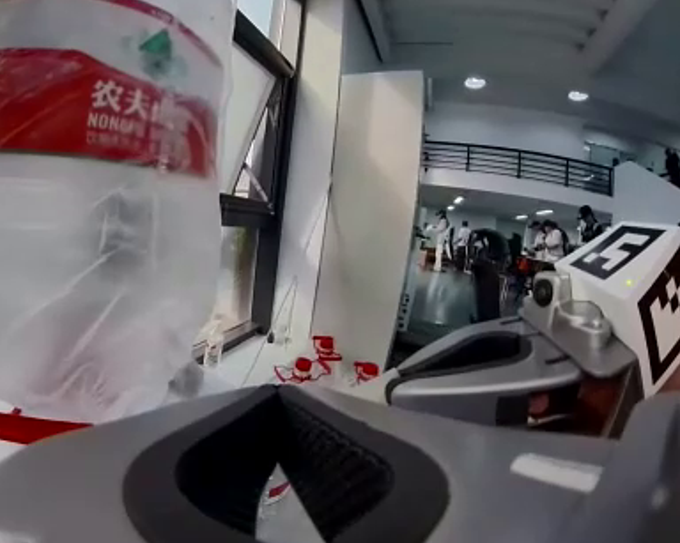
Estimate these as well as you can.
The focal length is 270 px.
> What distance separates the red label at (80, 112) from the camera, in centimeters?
8 cm
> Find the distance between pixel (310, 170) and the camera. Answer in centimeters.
134 cm
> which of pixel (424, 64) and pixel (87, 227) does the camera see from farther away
Pixel (424, 64)
